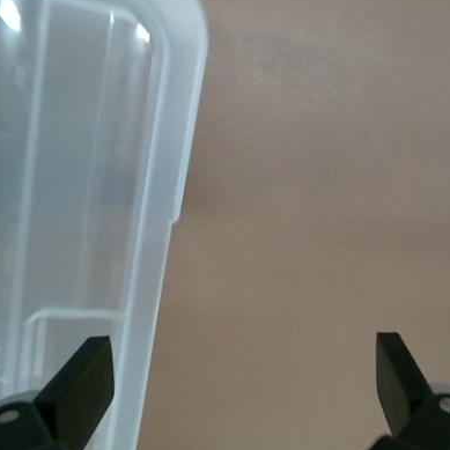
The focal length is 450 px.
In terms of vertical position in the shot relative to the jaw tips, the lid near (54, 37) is further up.
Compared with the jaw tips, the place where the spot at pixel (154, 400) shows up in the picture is lower.
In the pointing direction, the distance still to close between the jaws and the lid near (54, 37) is 186 mm.
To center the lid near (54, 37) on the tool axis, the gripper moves 151 mm to the left and 144 mm up.
